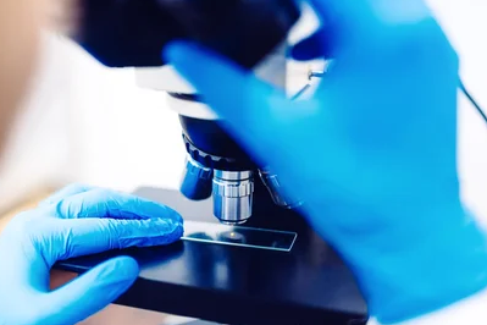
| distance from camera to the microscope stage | 39.5 cm. |
